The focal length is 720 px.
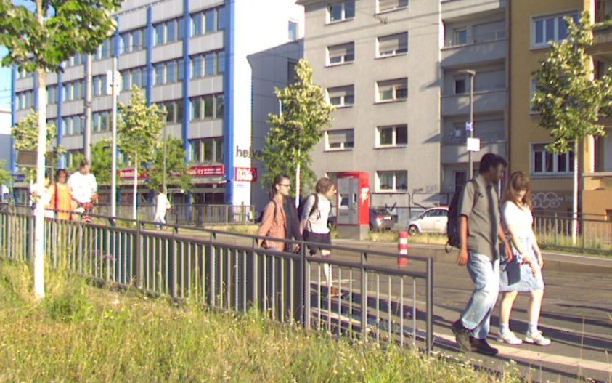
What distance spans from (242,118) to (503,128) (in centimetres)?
2186

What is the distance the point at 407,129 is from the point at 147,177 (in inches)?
1047

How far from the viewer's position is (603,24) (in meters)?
33.4

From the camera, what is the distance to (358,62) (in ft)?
152

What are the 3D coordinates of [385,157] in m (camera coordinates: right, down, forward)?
(4.92, -2.05, 44.76)

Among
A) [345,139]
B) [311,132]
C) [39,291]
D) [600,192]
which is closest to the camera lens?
[39,291]

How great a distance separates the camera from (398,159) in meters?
44.0

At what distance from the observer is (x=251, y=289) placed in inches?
297

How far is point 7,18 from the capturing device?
7.41 metres

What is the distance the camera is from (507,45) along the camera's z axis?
39407 millimetres

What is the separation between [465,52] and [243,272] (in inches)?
1421

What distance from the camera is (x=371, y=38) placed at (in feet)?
150

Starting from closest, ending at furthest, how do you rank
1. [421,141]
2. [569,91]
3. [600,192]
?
[569,91] < [600,192] < [421,141]

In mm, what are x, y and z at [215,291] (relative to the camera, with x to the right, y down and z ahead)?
(-971, 1048, 7856)

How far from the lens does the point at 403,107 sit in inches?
1729

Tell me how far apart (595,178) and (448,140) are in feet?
36.2

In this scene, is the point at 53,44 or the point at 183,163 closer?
the point at 53,44

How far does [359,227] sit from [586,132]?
268 inches

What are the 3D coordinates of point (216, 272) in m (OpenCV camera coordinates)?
(-0.96, 0.85, 7.87)

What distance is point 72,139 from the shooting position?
70.6 meters

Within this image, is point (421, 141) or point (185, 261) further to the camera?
point (421, 141)

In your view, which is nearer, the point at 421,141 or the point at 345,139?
the point at 421,141

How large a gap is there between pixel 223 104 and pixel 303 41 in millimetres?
10193
